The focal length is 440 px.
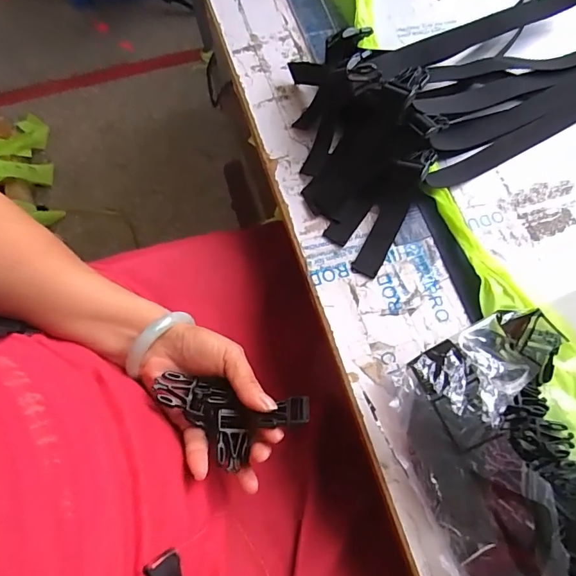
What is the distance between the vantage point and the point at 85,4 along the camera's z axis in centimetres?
155.0

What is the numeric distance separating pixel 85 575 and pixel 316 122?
40.6cm

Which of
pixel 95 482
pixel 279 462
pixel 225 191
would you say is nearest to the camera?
pixel 95 482

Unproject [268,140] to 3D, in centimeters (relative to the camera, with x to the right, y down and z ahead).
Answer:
(-2.0, -15.5, 46.4)

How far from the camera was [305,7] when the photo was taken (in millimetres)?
521

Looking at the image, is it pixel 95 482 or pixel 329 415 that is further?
pixel 329 415

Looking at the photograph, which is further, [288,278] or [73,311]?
[288,278]

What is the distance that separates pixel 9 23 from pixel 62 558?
6.334 ft

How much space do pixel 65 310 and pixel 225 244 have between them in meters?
0.184

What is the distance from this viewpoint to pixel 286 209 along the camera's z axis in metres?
0.433

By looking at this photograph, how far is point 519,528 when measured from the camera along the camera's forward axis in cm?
30.3

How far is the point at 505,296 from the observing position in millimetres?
384

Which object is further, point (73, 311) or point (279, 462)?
point (279, 462)

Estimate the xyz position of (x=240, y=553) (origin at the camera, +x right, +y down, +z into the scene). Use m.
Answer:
(-0.037, 0.215, 0.363)

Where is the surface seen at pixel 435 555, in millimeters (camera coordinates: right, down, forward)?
(111, 199, 324)

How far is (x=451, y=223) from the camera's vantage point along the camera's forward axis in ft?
1.331

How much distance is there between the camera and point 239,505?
395mm

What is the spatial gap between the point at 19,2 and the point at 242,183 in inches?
42.45

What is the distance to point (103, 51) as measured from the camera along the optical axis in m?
1.555

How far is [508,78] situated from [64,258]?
0.464m

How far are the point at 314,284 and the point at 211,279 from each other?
12.7 cm

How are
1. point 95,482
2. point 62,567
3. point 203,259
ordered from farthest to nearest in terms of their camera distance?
point 203,259 > point 95,482 > point 62,567

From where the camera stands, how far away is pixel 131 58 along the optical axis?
151.8cm
